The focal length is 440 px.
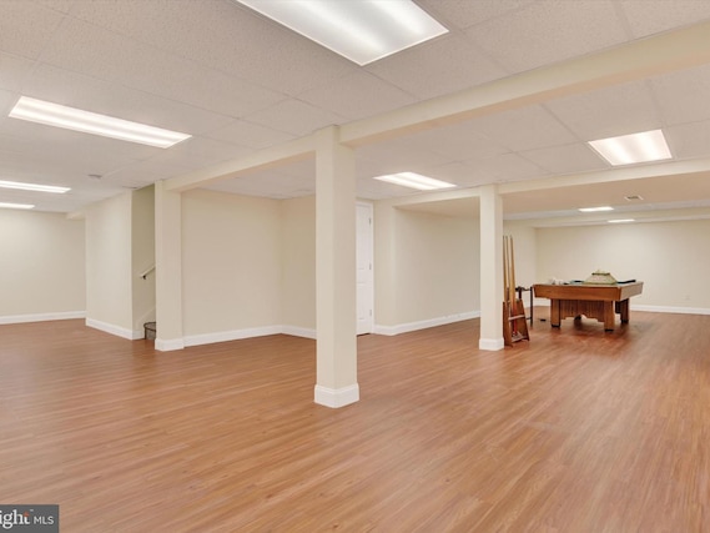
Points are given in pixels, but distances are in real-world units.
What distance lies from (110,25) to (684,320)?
10.6 m

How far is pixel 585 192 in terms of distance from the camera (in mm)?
6016

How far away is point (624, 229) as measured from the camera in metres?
10.8

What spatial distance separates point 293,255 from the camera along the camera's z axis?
7.49 meters

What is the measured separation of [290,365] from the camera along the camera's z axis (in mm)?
5218

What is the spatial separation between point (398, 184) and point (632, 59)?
3.94m

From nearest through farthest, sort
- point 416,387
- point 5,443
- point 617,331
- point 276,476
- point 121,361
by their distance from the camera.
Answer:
point 276,476
point 5,443
point 416,387
point 121,361
point 617,331

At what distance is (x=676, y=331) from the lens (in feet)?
24.3

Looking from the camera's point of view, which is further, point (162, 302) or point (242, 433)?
point (162, 302)

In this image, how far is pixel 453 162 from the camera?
4781 millimetres

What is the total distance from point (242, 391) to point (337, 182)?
215 cm

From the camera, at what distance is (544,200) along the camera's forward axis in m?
6.83

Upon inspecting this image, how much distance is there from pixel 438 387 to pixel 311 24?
3307 millimetres

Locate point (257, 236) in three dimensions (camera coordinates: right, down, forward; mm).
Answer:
(-1629, -504, 7403)

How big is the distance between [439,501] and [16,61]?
3.29m

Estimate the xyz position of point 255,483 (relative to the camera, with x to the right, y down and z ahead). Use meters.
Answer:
(-0.53, 1.17, 2.37)

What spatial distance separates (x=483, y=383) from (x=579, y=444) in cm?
151

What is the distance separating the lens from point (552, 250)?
39.7ft

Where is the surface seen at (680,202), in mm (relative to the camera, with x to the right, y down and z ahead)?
(5971, -1166, 7749)

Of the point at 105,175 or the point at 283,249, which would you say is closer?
the point at 105,175

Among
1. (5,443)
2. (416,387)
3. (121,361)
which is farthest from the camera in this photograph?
(121,361)

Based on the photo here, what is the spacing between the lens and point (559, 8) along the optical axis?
6.26 ft

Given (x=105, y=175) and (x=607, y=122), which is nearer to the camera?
(x=607, y=122)
